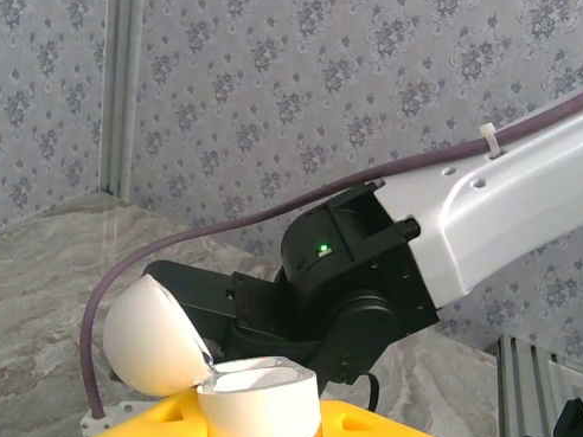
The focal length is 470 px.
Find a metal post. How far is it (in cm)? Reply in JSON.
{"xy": [122, 75], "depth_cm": 78.8}
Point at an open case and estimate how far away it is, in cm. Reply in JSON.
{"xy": [255, 423], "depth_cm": 7.3}
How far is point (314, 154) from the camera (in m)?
0.730
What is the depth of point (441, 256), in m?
0.218
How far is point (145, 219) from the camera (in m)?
0.786
